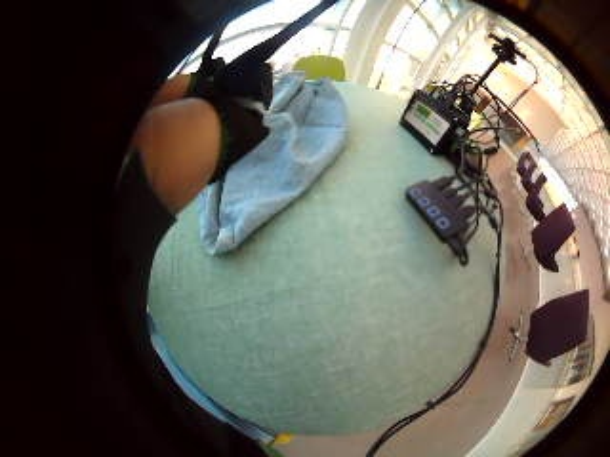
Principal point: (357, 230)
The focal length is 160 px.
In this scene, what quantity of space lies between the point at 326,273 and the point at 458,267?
0.168 metres

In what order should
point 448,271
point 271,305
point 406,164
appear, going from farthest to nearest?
point 406,164 > point 448,271 > point 271,305

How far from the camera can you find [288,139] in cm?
16.0

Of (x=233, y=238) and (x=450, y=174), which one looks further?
(x=450, y=174)

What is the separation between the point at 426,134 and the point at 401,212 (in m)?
0.215

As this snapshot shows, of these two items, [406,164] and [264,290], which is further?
[406,164]

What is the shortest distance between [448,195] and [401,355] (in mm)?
196

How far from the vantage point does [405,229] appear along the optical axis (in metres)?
0.186

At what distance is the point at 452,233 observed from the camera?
0.487 feet

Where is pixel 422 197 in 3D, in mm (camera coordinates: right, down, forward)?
(81, -42, 184)

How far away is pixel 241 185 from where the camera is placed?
154 millimetres

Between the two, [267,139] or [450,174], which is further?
[450,174]

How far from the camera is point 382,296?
147 mm

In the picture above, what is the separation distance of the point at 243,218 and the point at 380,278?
15.6 centimetres

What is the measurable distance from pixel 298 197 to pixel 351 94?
0.460m

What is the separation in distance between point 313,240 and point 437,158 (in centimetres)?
29.8

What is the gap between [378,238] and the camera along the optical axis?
6.85 inches

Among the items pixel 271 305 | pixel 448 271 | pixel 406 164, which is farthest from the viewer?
pixel 406 164

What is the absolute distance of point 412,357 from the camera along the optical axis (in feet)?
0.397

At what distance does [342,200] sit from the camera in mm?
187

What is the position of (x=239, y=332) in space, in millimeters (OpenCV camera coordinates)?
(-117, 100, 102)

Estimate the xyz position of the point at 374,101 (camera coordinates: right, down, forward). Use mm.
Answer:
(53, -401, 376)

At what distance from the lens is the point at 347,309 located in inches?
5.34
